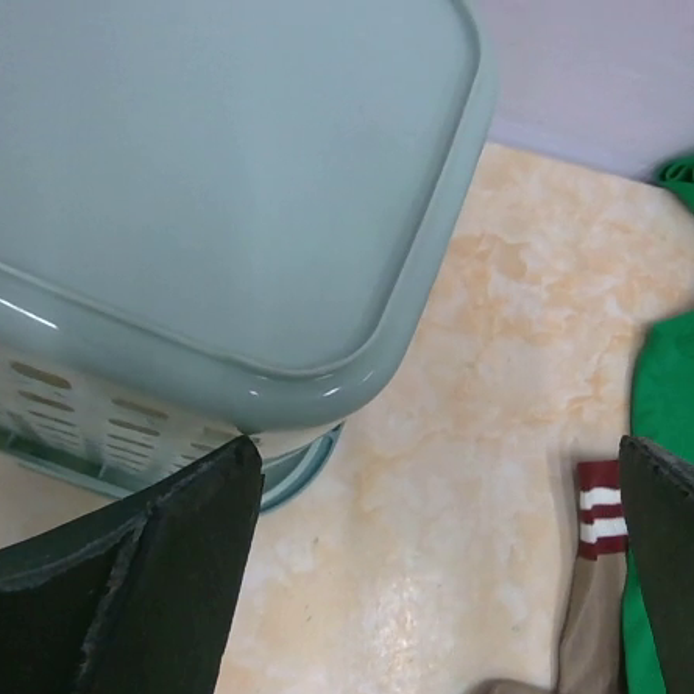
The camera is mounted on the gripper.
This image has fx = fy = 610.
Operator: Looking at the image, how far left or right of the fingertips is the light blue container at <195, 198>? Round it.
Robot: left: 5 cm
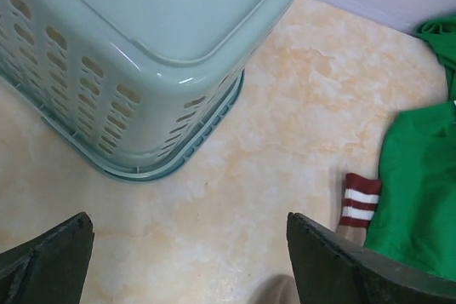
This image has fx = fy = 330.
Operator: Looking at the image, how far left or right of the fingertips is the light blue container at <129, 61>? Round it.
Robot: left: 3 cm
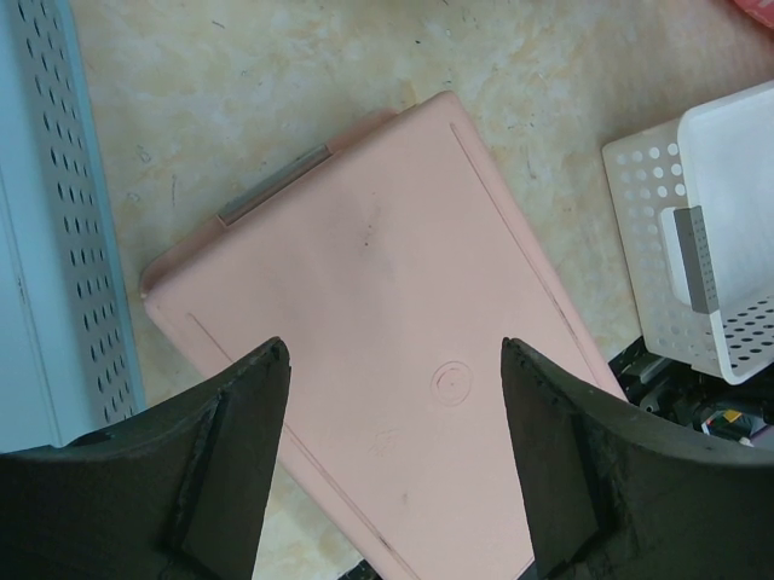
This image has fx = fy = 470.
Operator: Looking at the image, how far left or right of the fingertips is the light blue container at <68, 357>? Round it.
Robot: left: 14 cm
